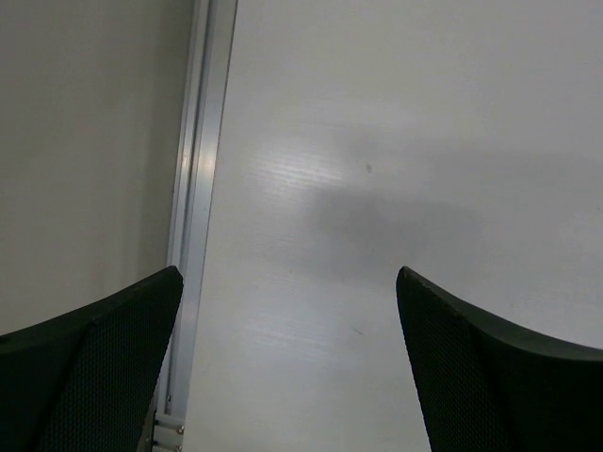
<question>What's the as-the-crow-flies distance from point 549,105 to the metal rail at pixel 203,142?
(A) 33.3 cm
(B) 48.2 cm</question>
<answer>(A)</answer>
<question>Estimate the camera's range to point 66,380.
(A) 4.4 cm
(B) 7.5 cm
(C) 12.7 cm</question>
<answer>(B)</answer>
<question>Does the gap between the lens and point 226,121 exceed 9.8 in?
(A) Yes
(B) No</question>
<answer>(A)</answer>
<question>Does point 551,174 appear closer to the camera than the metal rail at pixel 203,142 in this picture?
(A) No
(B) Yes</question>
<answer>(B)</answer>
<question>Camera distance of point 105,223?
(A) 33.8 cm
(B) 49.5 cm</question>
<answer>(A)</answer>
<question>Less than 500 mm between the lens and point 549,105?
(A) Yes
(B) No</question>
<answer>(A)</answer>
